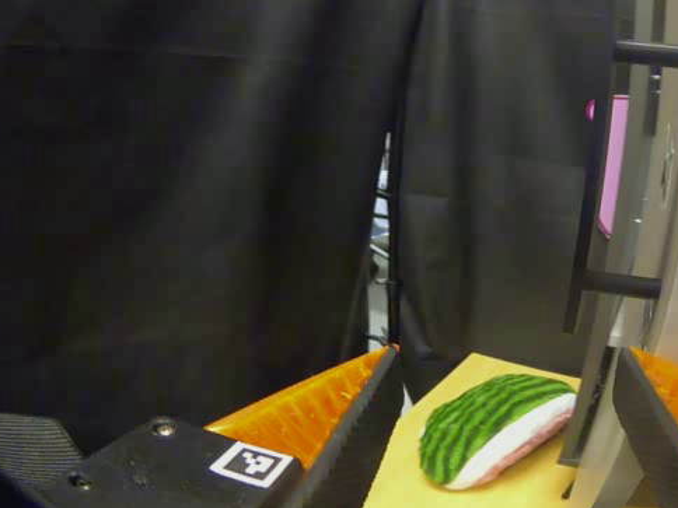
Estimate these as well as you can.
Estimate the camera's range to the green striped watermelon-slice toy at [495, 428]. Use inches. about 22.2 inches
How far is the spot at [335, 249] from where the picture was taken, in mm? about 767 millimeters
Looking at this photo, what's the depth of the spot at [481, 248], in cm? about 84.3 centimeters
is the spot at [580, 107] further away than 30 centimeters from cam yes
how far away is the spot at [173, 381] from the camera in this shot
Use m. about 0.573 meters
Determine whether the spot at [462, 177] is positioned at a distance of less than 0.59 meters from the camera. no
